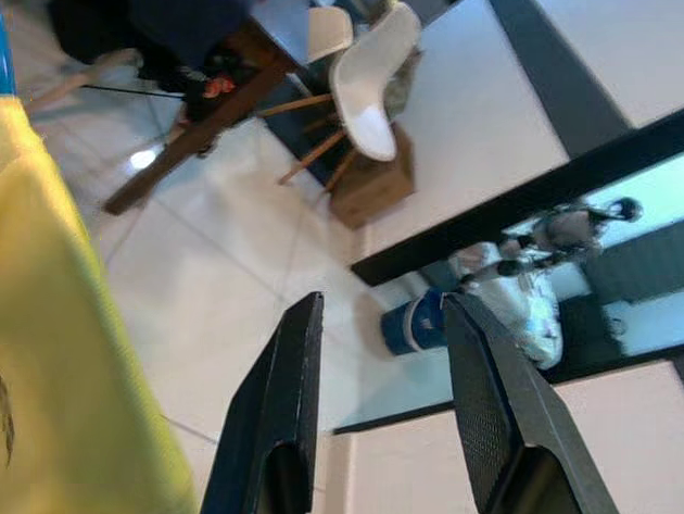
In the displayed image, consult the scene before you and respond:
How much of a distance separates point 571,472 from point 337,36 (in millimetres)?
1027

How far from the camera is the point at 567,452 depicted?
6.7 centimetres

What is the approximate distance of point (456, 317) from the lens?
0.100 meters

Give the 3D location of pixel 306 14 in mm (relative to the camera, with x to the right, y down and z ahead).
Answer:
(-75, -519, 928)

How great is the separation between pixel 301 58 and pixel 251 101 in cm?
12.9

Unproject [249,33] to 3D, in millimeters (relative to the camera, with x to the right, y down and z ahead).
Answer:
(-165, -400, 777)

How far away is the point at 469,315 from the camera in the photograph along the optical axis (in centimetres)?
9.3

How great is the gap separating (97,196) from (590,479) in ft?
3.813

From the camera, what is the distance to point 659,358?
911 mm

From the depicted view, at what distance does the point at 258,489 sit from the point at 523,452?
41 mm

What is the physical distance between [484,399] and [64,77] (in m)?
1.318

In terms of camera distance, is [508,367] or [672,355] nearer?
[508,367]

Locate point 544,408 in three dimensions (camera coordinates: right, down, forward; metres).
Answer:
(0.034, 0.025, 0.074)

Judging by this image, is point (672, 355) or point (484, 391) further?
point (672, 355)

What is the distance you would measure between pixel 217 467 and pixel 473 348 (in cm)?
5.2

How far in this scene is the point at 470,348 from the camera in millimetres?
90

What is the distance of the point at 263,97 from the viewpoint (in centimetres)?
86.2

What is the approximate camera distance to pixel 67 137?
3.394 feet

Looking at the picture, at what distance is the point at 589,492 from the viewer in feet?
0.205

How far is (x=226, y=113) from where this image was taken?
87.1 centimetres
